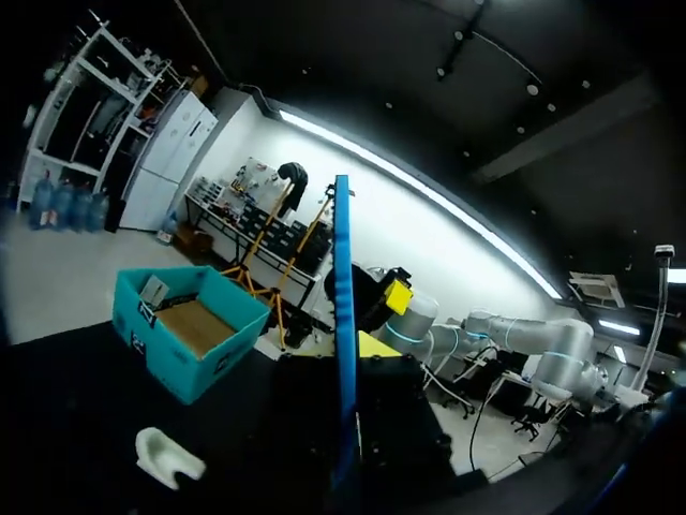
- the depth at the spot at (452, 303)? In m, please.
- ~3.213 meters
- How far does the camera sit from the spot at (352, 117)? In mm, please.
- ~3028 millimeters
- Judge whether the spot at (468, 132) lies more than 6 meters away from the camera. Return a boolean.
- false
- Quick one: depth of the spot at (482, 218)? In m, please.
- ~2.862 meters
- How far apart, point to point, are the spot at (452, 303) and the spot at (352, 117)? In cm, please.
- ~326.5 centimeters
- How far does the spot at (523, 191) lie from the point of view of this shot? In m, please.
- ~2.619 meters
